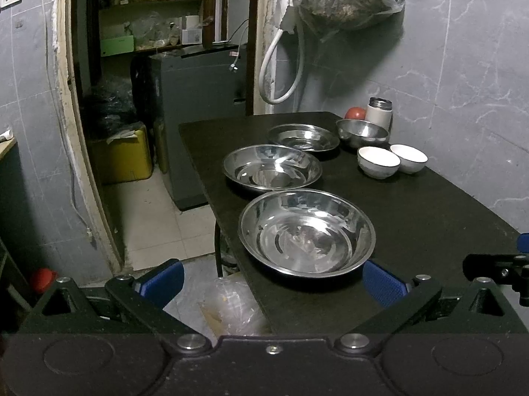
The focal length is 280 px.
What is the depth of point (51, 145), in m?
0.72
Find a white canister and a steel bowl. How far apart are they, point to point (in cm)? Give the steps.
White canister: pixel (378, 113), depth ≈ 63.1 cm
Steel bowl: pixel (304, 232), depth ≈ 36.1 cm
Difference across the image ≈ 33.4 cm
Depth difference = 63.1 − 36.1 = 27.0 cm
Total distance = √(difference across the image² + depth difference²) = √(33.4² + 27.0²) = 42.9 cm
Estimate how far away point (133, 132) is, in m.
1.57
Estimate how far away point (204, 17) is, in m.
1.70
